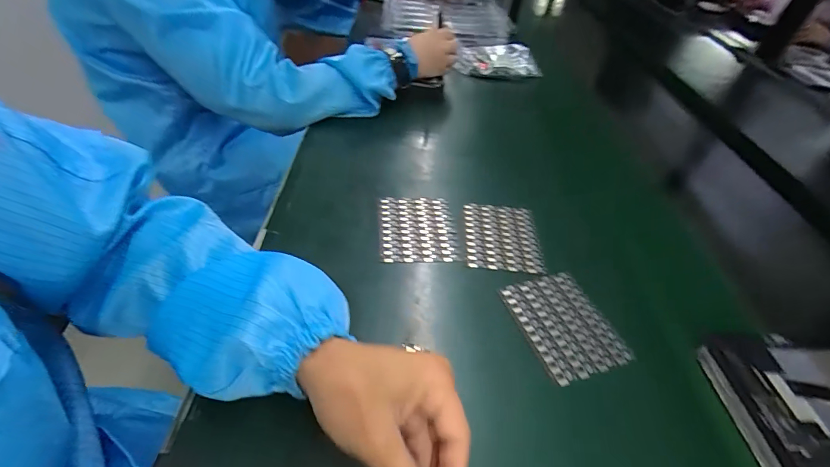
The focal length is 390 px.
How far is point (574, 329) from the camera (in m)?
0.348
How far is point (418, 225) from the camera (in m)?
0.423
